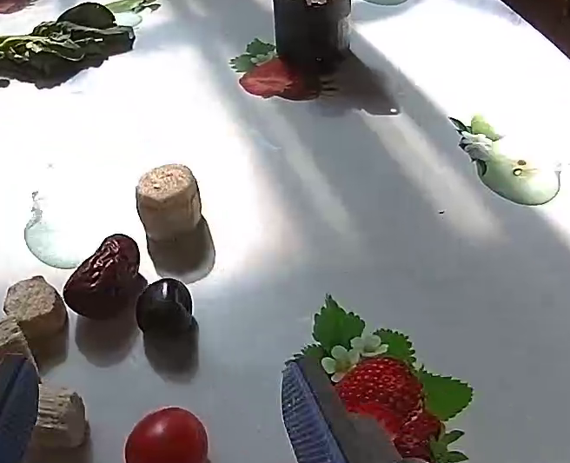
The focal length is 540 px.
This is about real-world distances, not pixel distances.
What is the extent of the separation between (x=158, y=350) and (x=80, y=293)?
4.4cm

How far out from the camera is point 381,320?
239 millimetres

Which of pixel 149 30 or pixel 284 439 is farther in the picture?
pixel 149 30

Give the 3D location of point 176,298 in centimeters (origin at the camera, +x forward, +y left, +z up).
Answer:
(22.4, 4.6, -2.9)

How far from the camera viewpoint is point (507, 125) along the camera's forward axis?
1.064 ft

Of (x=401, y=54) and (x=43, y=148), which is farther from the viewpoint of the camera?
(x=401, y=54)

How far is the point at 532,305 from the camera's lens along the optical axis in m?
0.242

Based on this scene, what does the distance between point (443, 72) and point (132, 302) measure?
0.280 meters

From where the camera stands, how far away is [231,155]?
0.317m

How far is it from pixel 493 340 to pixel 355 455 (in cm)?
16.6

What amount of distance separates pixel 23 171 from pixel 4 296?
0.333 ft

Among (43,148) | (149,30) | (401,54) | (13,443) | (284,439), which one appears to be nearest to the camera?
(13,443)

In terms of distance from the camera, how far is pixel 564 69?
12.20 inches

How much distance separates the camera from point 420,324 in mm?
238

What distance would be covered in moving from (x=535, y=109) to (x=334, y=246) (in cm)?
17.4

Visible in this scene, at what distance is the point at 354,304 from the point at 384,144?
0.393 ft

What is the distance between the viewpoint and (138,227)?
277 millimetres

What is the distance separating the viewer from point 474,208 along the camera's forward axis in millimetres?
286

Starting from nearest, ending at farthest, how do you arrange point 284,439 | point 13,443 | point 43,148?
point 13,443 → point 284,439 → point 43,148

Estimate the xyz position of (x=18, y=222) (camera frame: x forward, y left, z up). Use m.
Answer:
(0.279, 0.152, 0.005)

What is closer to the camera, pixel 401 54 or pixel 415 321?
pixel 415 321

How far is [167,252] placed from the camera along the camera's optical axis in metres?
0.266

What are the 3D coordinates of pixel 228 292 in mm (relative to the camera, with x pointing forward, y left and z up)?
(249, 26, -29)
